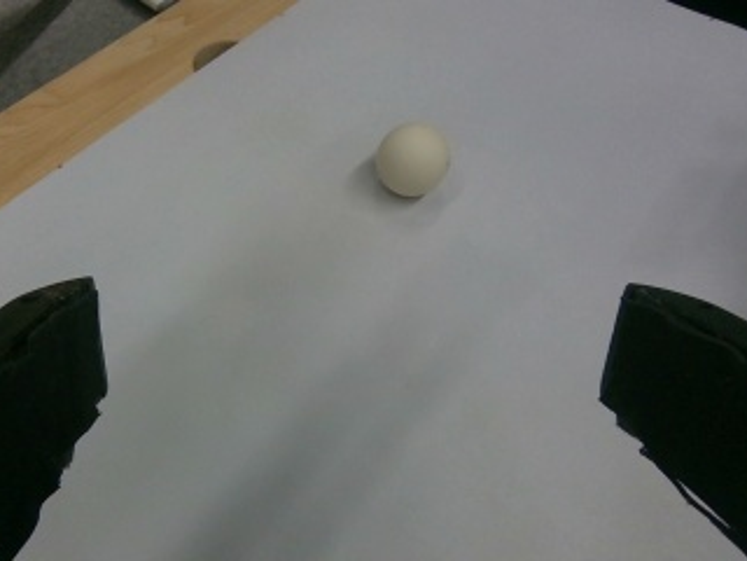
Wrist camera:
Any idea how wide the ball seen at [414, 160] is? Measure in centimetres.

Approx. 4.0cm

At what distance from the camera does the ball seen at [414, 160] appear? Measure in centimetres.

Approx. 26.8cm

